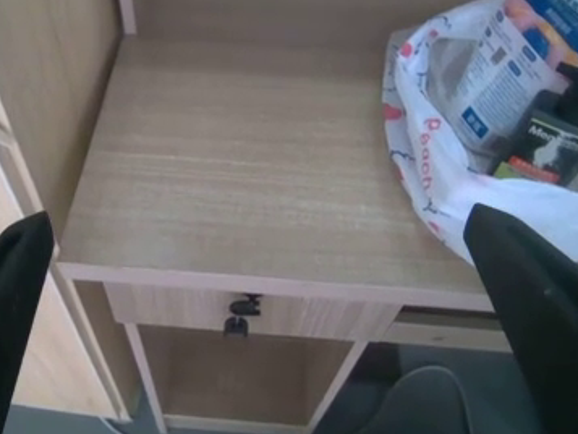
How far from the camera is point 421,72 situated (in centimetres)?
60.1

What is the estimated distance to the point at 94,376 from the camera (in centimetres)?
78.4

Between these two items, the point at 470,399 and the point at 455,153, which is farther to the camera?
the point at 470,399

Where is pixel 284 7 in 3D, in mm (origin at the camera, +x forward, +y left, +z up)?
(707, 9, 263)

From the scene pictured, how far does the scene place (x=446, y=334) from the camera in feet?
1.934

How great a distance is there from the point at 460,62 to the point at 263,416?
0.666 meters

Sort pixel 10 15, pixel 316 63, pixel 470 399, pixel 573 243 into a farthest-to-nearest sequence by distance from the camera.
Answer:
1. pixel 470 399
2. pixel 316 63
3. pixel 573 243
4. pixel 10 15

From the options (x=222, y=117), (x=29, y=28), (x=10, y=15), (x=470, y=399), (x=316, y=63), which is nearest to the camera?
(x=10, y=15)

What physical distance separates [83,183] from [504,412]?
3.333ft

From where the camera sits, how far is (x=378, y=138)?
1.911 feet

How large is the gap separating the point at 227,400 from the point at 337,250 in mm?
599

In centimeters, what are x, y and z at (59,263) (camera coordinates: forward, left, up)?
(44.3, 19.9, -4.0)

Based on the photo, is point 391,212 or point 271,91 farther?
point 271,91

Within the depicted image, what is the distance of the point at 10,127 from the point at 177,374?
697mm

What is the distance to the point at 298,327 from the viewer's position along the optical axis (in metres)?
0.564

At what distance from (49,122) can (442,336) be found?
0.447 meters

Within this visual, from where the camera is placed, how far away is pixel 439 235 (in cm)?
48.7

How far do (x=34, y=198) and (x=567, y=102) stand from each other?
0.451m

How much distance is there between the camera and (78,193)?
1.598 feet

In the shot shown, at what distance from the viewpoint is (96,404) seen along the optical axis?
89.9 cm

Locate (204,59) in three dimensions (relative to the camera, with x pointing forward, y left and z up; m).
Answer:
(0.628, 0.099, 0.180)

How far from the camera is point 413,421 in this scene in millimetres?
1121

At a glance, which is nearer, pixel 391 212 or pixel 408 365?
pixel 391 212
